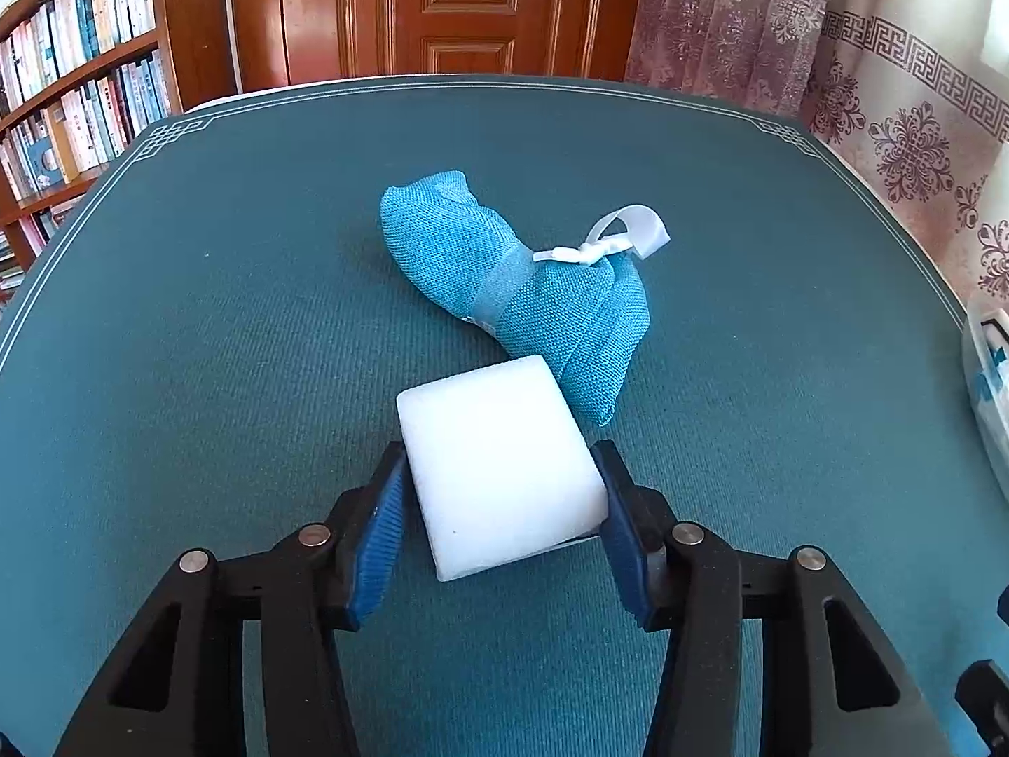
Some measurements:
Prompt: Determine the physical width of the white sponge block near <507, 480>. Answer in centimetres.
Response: 4.3 cm

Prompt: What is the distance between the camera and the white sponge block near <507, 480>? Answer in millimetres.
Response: 99 mm

